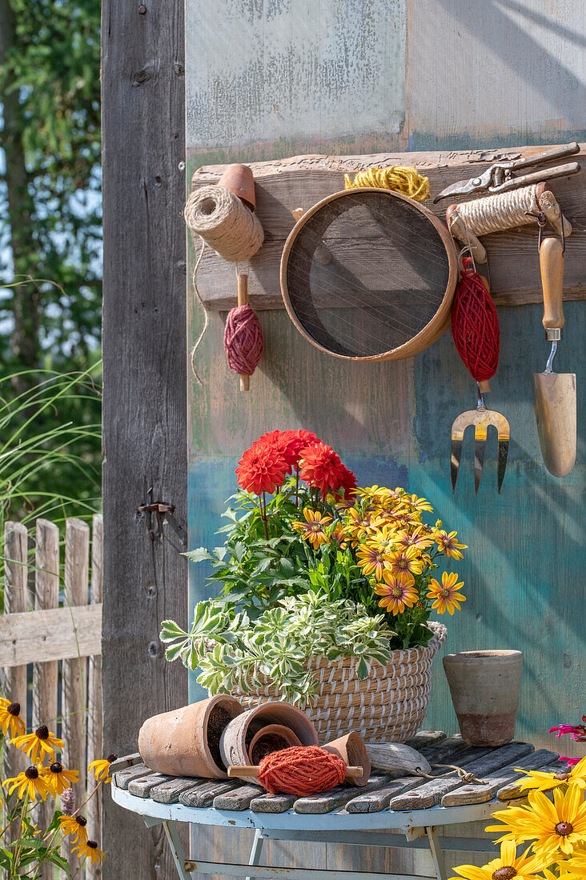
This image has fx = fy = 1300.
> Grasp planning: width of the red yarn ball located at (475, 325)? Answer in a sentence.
The width of the red yarn ball located at (475, 325) is 0.06 m.
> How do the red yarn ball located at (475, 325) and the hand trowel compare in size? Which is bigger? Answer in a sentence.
Between the hand trowel and the red yarn ball located at (475, 325), the bigger item is the hand trowel.
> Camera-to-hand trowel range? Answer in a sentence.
Measured from the camera, the hand trowel is 1.62 m away.
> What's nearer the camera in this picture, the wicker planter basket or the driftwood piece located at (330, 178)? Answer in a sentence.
Between the wicker planter basket and the driftwood piece located at (330, 178), the one that comes first in depth is the wicker planter basket.
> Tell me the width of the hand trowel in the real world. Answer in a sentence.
The real width of the hand trowel is roughly 0.05 m.
